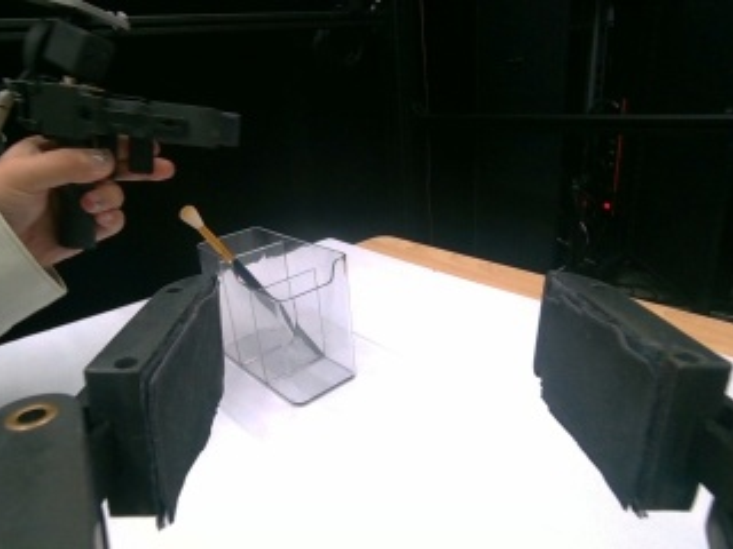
### Tell me how far into the scene the spot at pixel (x=525, y=399) sits, measured from the camera.
0.355 meters

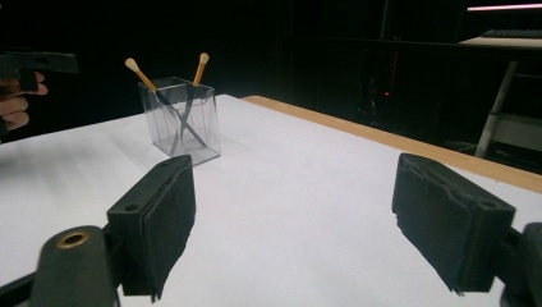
### Tell me how far into the scene the holder at (x=192, y=125) sits, measured from the camera.
0.373 meters

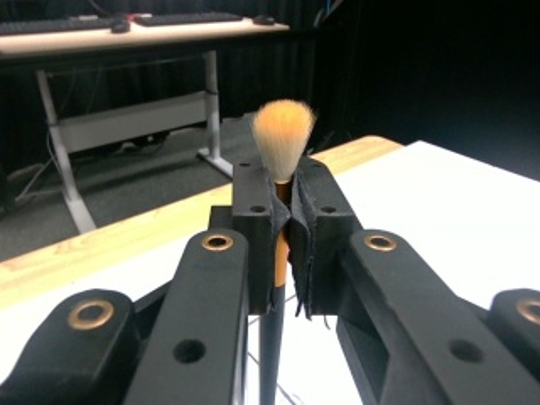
### Tell me how far into the scene the spot at pixel (x=331, y=235) sits, measured from the camera.
0.082 meters

